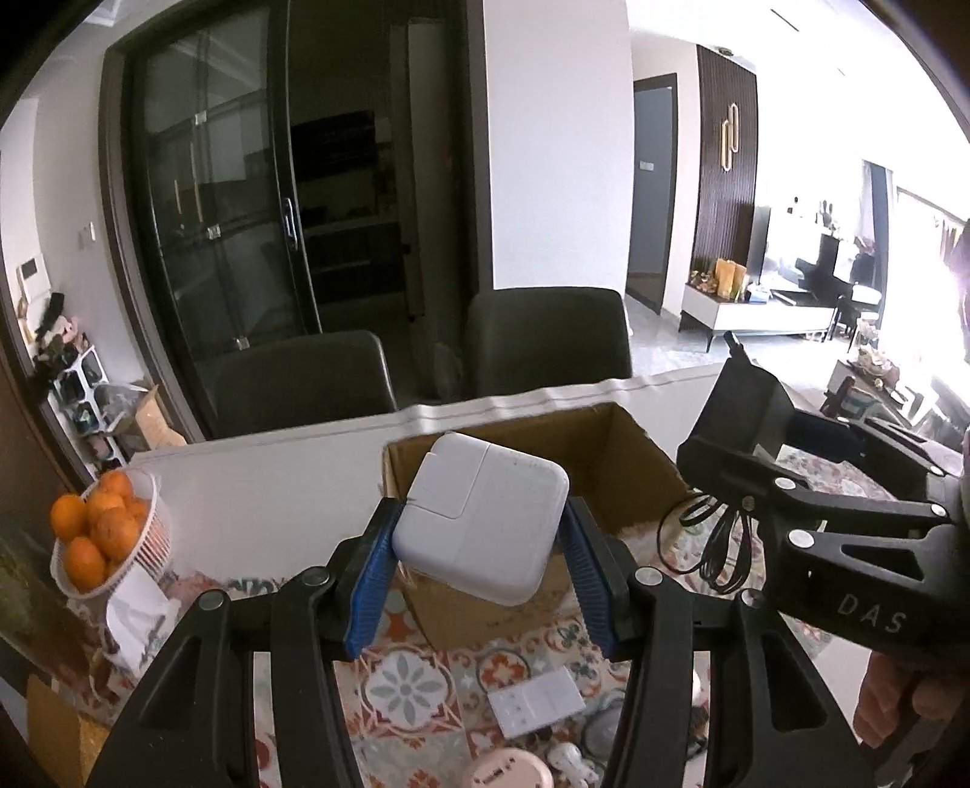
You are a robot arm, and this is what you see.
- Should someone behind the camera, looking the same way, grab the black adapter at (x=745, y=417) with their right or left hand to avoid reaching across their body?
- right
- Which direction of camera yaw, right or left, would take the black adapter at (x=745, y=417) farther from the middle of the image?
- left
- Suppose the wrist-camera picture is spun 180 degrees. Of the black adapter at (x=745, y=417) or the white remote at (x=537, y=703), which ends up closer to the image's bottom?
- the black adapter
